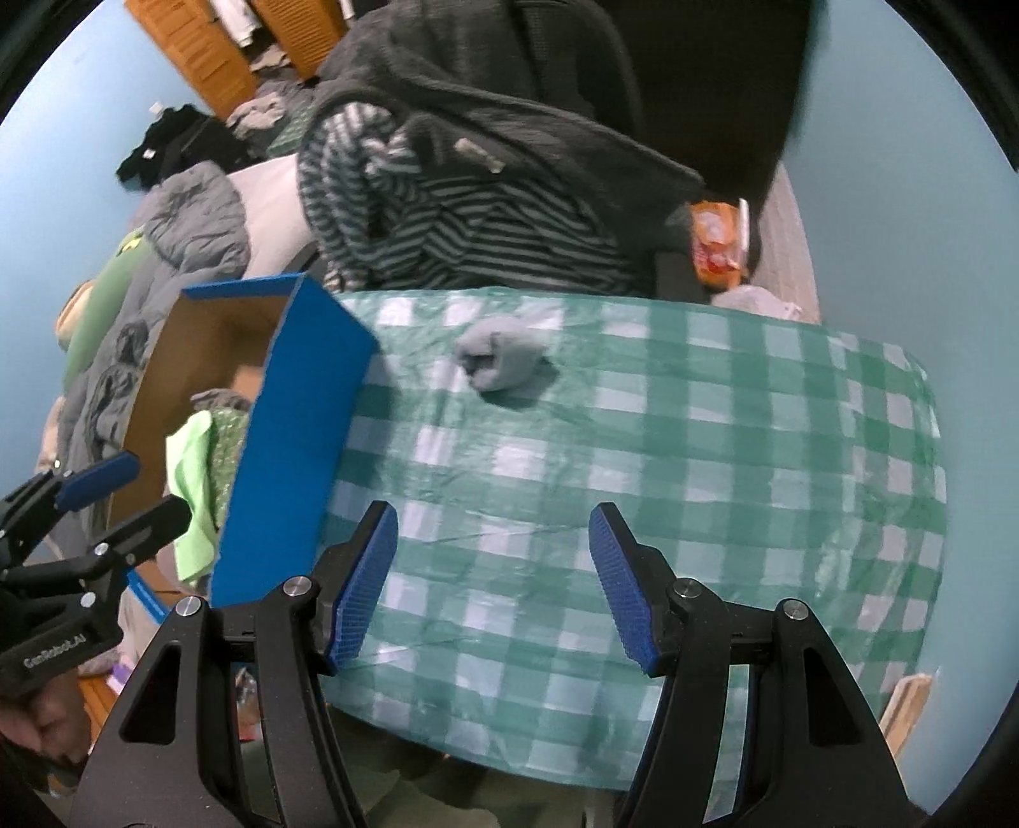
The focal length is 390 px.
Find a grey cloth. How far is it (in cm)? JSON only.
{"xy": [497, 351], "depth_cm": 26.5}
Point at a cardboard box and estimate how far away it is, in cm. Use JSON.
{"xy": [277, 340], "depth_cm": 23.3}
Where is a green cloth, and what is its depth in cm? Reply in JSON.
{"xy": [769, 452], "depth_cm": 23.9}
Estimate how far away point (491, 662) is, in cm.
24.4
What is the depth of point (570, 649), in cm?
23.5
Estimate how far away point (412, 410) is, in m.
0.32
